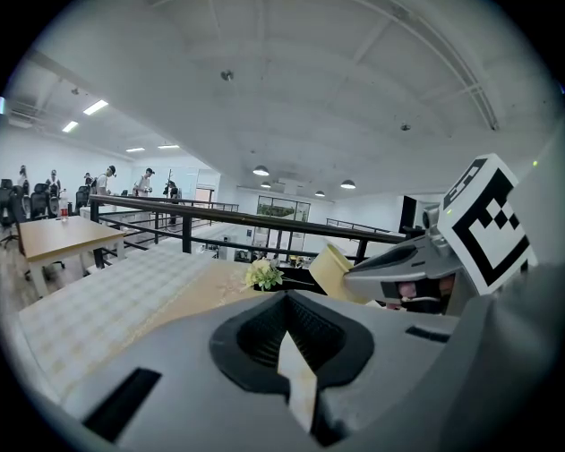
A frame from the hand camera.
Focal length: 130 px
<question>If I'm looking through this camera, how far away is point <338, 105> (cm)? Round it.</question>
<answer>approx. 230cm</answer>
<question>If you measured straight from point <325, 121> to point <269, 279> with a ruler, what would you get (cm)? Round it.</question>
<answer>approx. 400cm</answer>
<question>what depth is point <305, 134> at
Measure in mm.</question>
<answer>approx. 3654mm</answer>
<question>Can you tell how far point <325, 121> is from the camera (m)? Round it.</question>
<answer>approx. 2.93m</answer>
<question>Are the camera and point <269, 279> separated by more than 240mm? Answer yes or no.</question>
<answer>yes</answer>
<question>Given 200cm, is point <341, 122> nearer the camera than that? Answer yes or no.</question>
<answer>no</answer>
